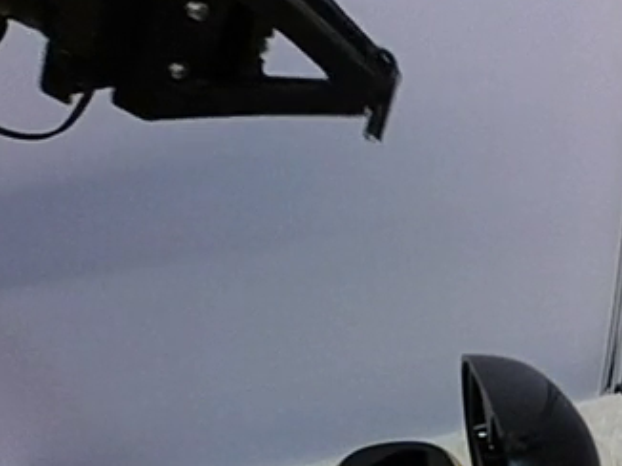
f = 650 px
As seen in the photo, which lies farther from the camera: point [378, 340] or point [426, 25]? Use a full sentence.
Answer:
Comparing point [378, 340] with point [426, 25], the object at greater depth is point [378, 340].
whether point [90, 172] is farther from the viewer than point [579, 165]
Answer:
no
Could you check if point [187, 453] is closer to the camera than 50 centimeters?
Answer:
no
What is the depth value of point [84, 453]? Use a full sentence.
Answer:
The z-distance from the camera to point [84, 453] is 65.5 centimeters.
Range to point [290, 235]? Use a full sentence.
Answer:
From where the picture was taken, point [290, 235] is about 62.7 centimeters away.
